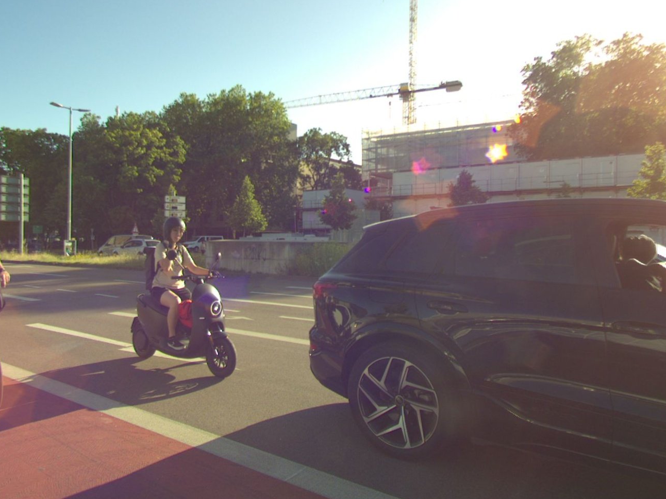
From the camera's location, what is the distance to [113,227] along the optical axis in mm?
61115

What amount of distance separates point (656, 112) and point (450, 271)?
5476 cm

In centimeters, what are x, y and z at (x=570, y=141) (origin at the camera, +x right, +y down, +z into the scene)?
(2383, -1078, 5545)

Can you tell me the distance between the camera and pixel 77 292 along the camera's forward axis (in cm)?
1335

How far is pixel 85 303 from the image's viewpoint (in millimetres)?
11077

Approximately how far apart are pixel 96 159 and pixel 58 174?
37.6 feet

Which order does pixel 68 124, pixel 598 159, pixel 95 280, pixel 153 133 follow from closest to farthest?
pixel 95 280
pixel 68 124
pixel 598 159
pixel 153 133

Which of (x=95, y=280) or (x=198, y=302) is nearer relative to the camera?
(x=198, y=302)

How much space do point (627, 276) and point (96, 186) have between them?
6046 centimetres

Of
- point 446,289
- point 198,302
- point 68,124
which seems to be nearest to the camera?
point 446,289

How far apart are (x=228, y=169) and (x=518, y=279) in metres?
70.8

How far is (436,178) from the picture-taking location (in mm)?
52825

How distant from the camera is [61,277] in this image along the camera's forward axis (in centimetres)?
1794

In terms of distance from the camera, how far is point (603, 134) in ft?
169

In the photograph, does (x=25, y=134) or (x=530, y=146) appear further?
(x=25, y=134)

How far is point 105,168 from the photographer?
197 feet

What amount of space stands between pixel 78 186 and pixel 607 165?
52679 mm

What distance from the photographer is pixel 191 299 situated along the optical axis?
5.73 metres

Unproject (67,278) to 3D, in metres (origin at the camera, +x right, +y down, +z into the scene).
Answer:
(-9.50, 1.04, 17.45)

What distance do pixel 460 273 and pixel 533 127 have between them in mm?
63745

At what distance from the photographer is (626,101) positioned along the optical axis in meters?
50.3

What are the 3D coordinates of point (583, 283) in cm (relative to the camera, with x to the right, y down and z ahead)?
(132, 17, 294)

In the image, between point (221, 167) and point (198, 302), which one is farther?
point (221, 167)
